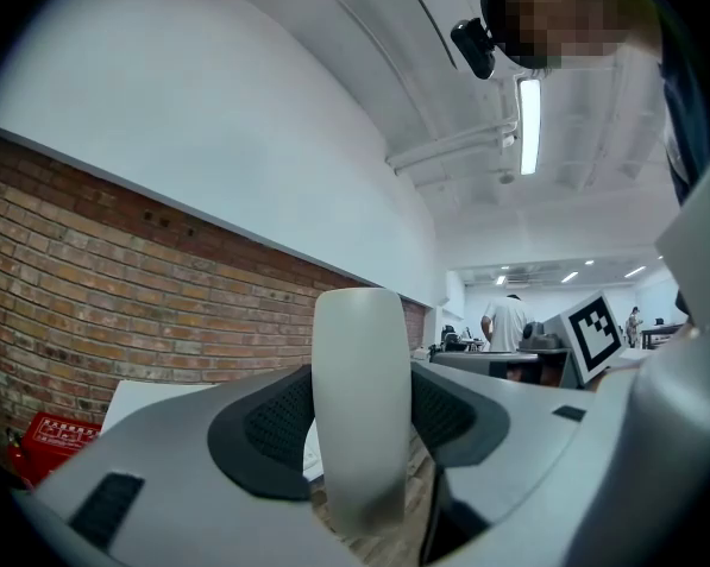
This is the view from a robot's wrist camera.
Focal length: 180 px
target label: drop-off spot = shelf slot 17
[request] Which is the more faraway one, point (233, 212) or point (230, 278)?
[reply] Checking point (233, 212) against point (230, 278), the farther from the camera turns out to be point (230, 278).
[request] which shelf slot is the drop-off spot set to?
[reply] it's set to shelf slot 17.
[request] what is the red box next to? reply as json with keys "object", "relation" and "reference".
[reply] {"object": "red box", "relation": "next to", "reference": "brick wall"}
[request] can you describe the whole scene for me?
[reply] it's a wide fisheye view of a big indoor workspace, with a gripper up close holding a pale, smooth object. a wall that's brick below and white above runs along the left, and the ceiling is white with long lights. a few people and some desks are further back on the right.
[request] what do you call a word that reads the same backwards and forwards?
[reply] a palindrome
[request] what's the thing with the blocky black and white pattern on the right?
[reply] it's a square fiducial marker, the kind used for visual tracking.
